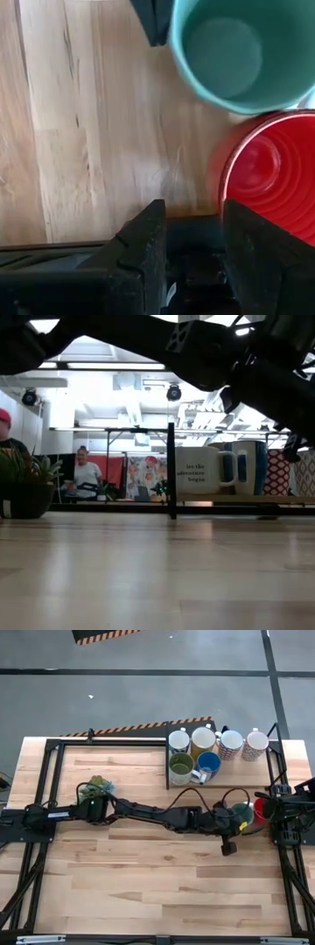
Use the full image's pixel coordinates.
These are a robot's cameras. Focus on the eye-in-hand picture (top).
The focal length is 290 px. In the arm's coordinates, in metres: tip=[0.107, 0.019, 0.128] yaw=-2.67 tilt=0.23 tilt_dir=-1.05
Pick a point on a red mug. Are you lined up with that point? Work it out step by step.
Red mug: pixel (299, 180)
Spot straight below the gripper: (184, 163)
Gap right in the picture ≈ 0.089 m
Gap up in the picture ≈ -0.008 m
Picture right, in the arm's axes = (cos(yaw), sin(yaw)) = (cos(-2.67), sin(-2.67)) = (-0.891, -0.454)
Picture up, in the arm's axes = (-sin(yaw), cos(yaw)) = (0.454, -0.891)
Move = gap right × picture right + gap up × picture up = 0.089 × (-0.891, -0.454) + (-0.008) × (0.454, -0.891) = (-0.083, -0.033) m
New position = tip + move = (0.107, 0.019) + (-0.083, -0.033) = (0.024, -0.014) m
Distance to move = √((-0.083)² + (-0.033)²) = 0.089 m
Lined up (within 0.02 m)? 0.089 ≥ 0.02, so no
